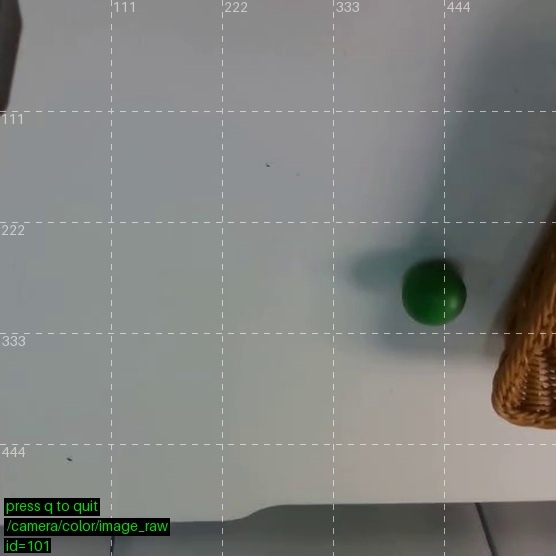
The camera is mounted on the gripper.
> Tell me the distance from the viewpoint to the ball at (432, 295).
48.0 cm
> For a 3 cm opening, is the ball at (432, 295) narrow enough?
no
